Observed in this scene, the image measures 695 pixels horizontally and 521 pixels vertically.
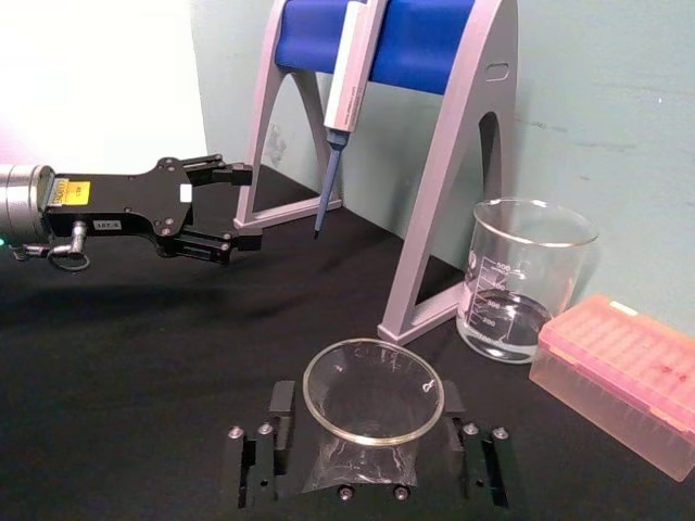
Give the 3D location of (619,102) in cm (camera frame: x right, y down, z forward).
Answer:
(21.0, -12.1, 32.4)

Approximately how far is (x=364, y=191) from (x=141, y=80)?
61.9cm

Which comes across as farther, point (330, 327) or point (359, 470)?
point (330, 327)

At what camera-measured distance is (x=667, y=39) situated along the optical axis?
0.291 metres

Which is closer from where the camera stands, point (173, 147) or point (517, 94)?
point (517, 94)

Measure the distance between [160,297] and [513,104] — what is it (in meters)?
0.367

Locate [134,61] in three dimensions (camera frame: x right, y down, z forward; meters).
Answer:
(-0.438, -0.415, 0.881)

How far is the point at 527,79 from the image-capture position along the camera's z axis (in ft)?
1.232

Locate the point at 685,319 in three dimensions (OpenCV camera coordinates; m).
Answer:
(0.265, 0.046, 0.329)

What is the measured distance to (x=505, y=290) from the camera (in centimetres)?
33.3

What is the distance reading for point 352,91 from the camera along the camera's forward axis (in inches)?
14.49

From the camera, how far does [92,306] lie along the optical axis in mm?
409

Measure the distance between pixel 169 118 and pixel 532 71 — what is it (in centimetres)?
83.9

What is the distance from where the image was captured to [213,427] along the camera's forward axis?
0.296 meters

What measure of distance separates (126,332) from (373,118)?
378 millimetres

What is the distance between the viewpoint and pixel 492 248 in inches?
12.80

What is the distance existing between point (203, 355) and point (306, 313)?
0.339 ft

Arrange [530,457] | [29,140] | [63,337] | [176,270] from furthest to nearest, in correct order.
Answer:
[29,140] → [176,270] → [63,337] → [530,457]

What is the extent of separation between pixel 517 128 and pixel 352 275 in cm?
22.2

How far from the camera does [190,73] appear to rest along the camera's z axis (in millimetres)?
955

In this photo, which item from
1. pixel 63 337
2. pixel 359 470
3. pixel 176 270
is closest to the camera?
pixel 359 470

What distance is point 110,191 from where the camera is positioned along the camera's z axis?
31.4 cm

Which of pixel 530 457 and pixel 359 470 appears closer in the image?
pixel 359 470
